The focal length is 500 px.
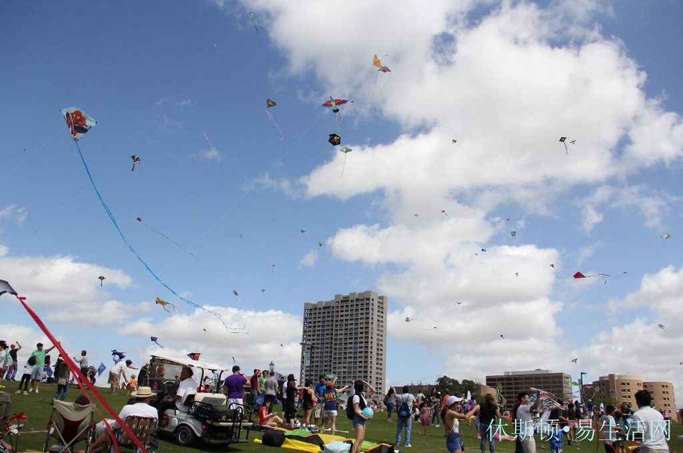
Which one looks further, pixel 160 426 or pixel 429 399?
pixel 429 399

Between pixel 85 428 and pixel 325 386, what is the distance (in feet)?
25.0

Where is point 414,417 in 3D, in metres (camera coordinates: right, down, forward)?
(3.67, 9.61, 25.36)

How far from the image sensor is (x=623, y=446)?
10477 millimetres

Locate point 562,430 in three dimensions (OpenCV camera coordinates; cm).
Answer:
(481, 444, 1098)

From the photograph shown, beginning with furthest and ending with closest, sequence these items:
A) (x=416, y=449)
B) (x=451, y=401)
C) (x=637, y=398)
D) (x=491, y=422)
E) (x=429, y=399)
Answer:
(x=429, y=399) > (x=416, y=449) > (x=491, y=422) > (x=451, y=401) > (x=637, y=398)

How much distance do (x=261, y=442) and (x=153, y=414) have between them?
14.2 ft

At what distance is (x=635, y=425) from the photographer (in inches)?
230

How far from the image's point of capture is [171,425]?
9.64m

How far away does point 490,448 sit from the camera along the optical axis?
11945 mm

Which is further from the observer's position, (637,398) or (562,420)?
(562,420)

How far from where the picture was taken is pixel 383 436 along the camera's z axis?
1442 cm

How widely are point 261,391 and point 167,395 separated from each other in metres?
6.09

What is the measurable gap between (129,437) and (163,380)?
35.5ft

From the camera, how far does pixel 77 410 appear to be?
6.90 m

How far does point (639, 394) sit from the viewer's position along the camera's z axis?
20.3 ft

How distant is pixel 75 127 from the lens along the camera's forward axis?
41.0 ft

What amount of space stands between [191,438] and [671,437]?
19.7 meters

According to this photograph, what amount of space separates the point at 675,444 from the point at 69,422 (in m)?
19.1

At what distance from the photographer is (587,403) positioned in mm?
24672

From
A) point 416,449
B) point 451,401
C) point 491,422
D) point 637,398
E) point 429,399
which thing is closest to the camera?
point 637,398

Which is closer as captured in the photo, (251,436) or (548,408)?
(548,408)

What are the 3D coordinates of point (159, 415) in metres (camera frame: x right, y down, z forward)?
(-3.54, 3.68, 9.82)
